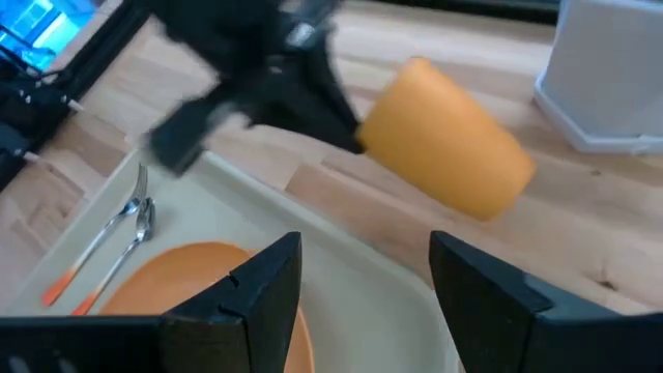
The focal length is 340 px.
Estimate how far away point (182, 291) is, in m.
0.347
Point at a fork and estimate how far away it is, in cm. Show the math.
Pixel: (54, 291)
Opposite edges: (51, 305), (148, 174)
Span in pixels = √((148 - 51)² + (305 - 174)²) = 163 px
True span ≈ 19.1 cm
Distance = focal length · true span / span in pixels = 340 · 19.1 / 163 = 39.8 cm
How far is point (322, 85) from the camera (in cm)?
21.7
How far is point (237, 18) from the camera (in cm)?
18.1
